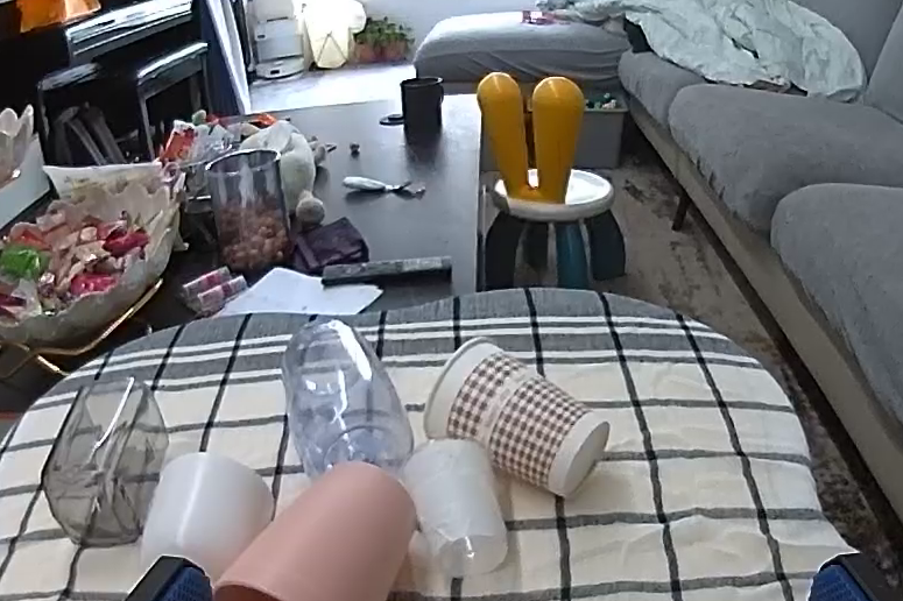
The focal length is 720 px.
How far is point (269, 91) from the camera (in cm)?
382.2
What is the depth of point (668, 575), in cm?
36.5
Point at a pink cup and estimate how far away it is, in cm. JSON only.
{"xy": [302, 600], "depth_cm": 27.8}
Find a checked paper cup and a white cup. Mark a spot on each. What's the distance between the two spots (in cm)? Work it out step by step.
Checked paper cup: pixel (535, 431), depth ≈ 39.4 cm
White cup: pixel (451, 479), depth ≈ 37.2 cm
Offset across the image ≈ 5.0 cm
Depth offset = 39.4 − 37.2 = 2.2 cm
Distance = √(offset across the image² + depth offset²) = √(5.0² + 2.2²) = 5.5 cm
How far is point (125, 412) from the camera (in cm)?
39.6
